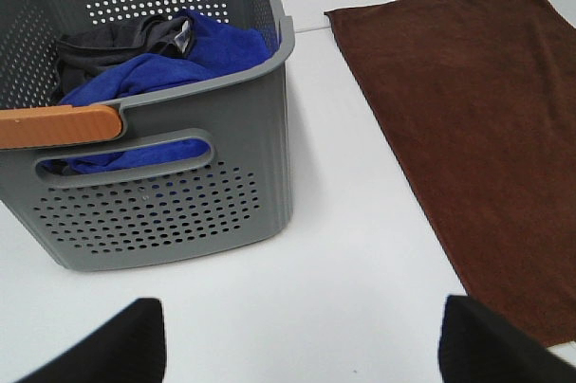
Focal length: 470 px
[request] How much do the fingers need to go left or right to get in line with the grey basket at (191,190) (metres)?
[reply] Probably 0.082 metres left.
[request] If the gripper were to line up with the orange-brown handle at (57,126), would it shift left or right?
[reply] Left, I think.
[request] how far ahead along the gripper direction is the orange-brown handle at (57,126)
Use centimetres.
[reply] Still 18.5 centimetres.
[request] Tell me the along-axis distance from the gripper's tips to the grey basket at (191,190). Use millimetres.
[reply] Close to 244 millimetres.
